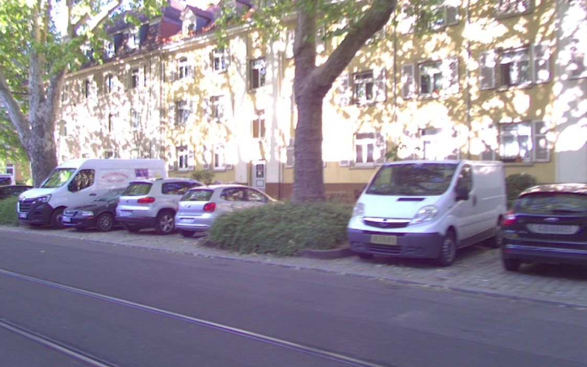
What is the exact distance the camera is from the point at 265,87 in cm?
2912

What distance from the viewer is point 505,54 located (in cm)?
2157

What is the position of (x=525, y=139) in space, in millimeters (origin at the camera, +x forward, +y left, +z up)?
(21272, -9203, 1702)

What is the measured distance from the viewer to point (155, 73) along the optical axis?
3512 cm

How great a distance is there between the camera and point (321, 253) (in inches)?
405

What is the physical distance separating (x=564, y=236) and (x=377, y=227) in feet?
9.70

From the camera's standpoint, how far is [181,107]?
34609mm

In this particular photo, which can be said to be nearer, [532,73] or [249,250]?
[249,250]

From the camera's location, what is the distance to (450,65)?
22587 millimetres

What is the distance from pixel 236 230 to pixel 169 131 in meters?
24.5

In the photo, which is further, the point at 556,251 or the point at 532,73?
the point at 532,73

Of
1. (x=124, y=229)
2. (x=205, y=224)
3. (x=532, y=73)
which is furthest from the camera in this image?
(x=532, y=73)

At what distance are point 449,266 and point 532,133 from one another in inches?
531

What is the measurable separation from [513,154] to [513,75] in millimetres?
3157

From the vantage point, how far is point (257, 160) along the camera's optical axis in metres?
29.6

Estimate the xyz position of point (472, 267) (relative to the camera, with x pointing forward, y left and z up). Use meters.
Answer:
(9.81, -3.27, -1.50)

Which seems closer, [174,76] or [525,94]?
[525,94]

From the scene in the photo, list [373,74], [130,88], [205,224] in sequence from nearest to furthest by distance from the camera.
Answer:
[205,224], [373,74], [130,88]

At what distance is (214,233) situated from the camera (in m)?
13.6

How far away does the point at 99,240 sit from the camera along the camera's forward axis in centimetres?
1485

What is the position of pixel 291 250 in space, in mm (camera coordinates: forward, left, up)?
(10617, 55, -1309)

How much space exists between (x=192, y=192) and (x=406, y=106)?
12876mm

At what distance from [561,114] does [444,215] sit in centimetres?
1324
